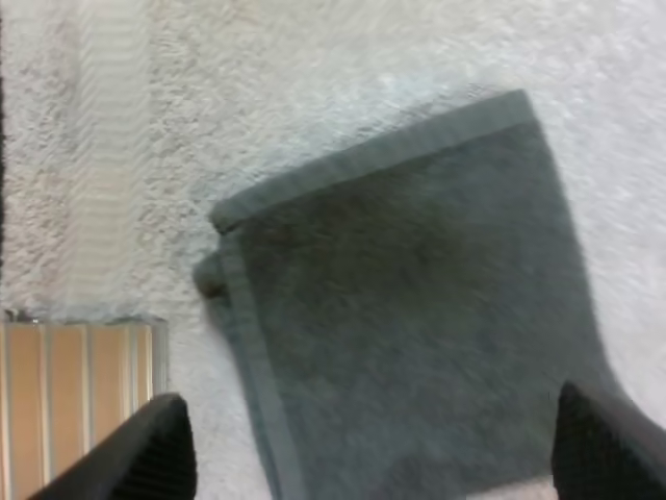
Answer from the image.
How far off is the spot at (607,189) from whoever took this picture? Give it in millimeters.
252 millimeters

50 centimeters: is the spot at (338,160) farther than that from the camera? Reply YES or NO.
NO

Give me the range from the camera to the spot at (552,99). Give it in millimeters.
252 millimeters

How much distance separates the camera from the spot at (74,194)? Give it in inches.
11.1 inches

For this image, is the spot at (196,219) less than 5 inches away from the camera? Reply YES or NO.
NO

